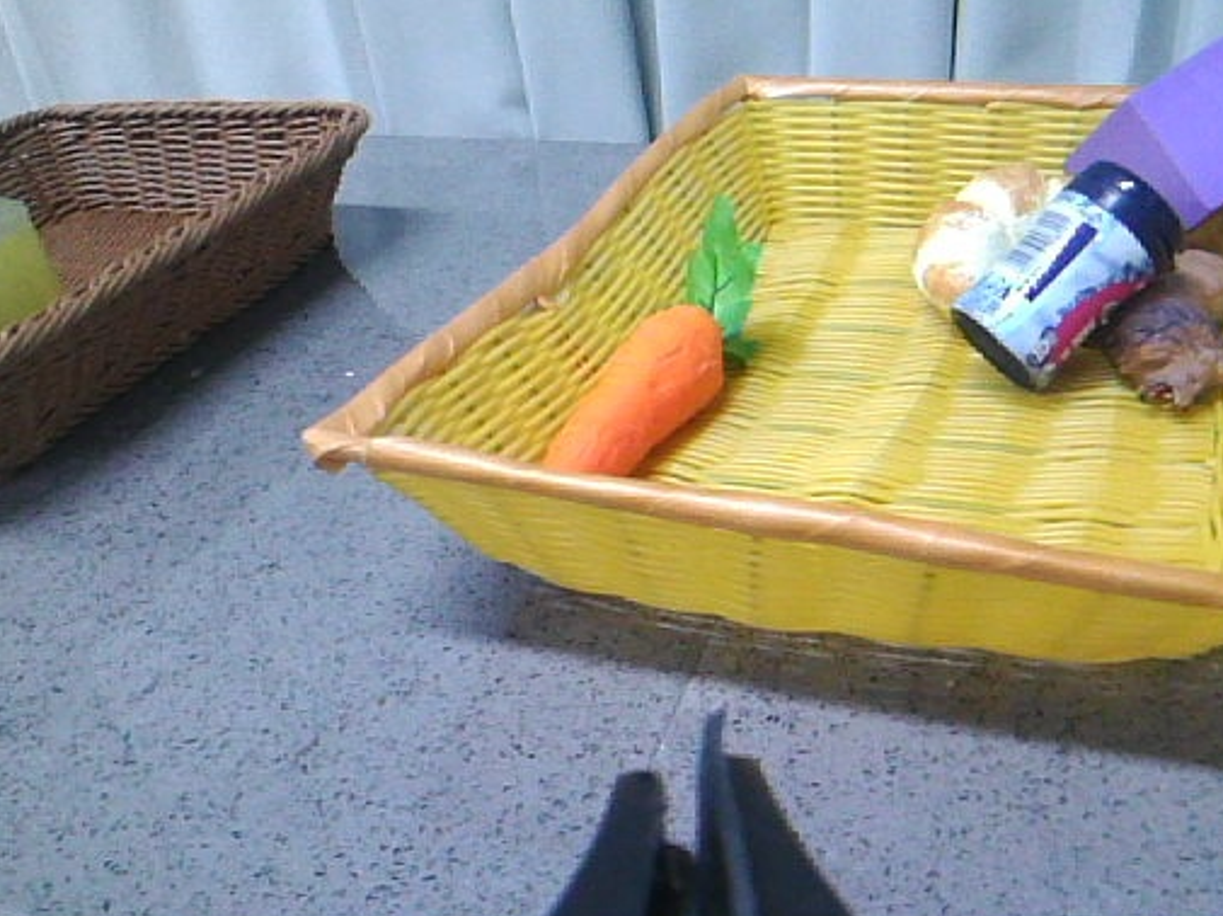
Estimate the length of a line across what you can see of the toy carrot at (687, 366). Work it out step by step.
True span ≈ 4.1 cm
Endpoints: (635, 330), (721, 390)
Apparent span = √((721 - 635)² + (390 - 330)²) = 105 px
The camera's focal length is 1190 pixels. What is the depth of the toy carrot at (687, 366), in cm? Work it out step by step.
Distance from the camera = focal length · true span / apparent span = 1190 · 4.1 / 105 = 46.5 cm
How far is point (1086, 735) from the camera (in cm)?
33.1
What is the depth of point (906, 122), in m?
0.593
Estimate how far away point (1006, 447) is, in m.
0.444
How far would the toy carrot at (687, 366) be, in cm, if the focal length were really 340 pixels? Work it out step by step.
Distance from the camera = focal length · true span / apparent span = 340 · 4.1 / 105 = 13.3 cm
